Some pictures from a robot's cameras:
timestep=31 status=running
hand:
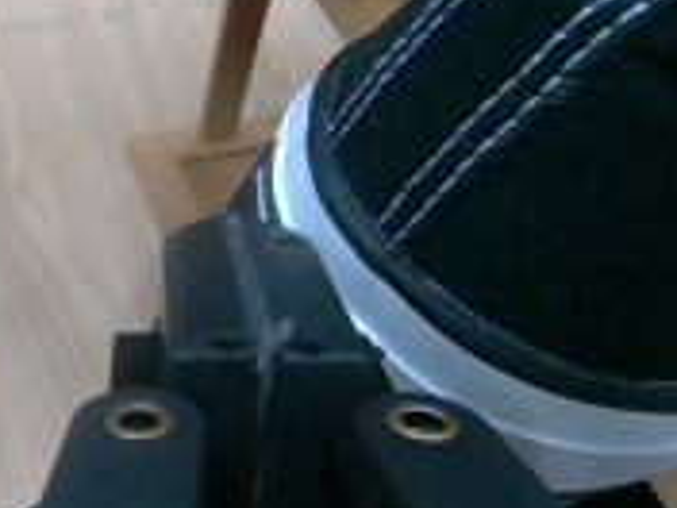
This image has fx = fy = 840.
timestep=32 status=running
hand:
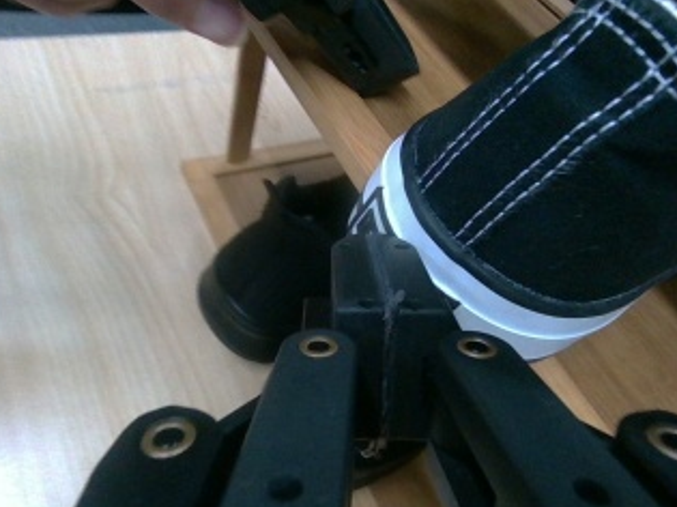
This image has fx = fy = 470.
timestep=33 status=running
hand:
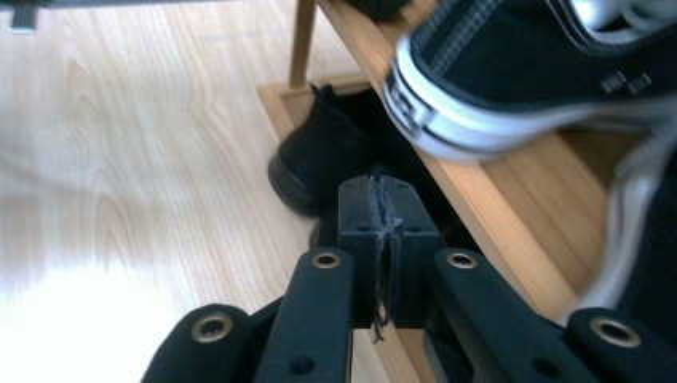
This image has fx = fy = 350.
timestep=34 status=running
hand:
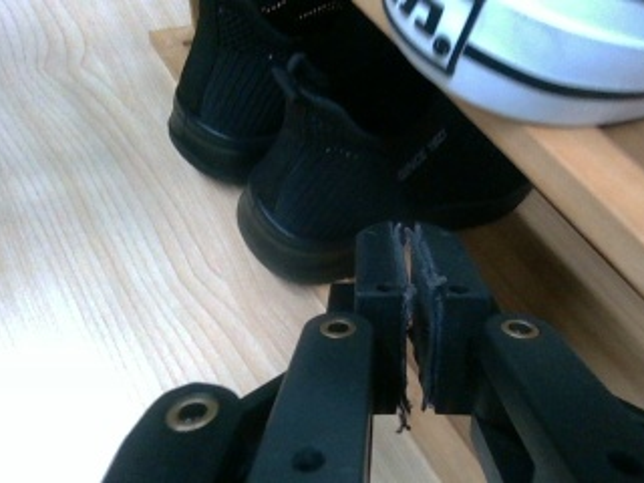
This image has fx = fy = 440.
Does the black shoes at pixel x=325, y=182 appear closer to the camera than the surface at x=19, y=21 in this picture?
yes
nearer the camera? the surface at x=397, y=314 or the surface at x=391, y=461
That would be the surface at x=397, y=314.
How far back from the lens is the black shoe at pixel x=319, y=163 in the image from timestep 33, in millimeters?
282 mm.
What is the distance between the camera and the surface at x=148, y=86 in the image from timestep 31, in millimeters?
Estimated at 447 mm.
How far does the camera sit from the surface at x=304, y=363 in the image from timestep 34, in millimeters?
The camera is 66 mm from the surface at x=304, y=363 in the image from timestep 34.
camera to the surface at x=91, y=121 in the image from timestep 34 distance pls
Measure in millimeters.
Roughly 331 mm from the viewpoint.
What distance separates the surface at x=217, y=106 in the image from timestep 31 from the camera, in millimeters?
I'd estimate 403 mm.
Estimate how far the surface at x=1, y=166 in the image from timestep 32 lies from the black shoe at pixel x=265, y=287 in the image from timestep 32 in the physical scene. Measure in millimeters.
About 239 mm.
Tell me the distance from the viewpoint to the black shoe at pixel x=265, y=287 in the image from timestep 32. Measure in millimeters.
Roughly 255 mm from the viewpoint.
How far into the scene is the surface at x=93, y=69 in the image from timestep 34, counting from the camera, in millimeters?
359 mm, roughly.
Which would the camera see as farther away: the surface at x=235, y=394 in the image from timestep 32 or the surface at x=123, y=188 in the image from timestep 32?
The surface at x=123, y=188 in the image from timestep 32 is farther.
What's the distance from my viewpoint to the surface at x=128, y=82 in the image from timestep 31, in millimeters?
Depth: 446 mm.
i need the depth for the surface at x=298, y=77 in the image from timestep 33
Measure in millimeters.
407 mm or so.
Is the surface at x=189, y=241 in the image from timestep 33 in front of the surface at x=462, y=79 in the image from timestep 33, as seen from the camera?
no
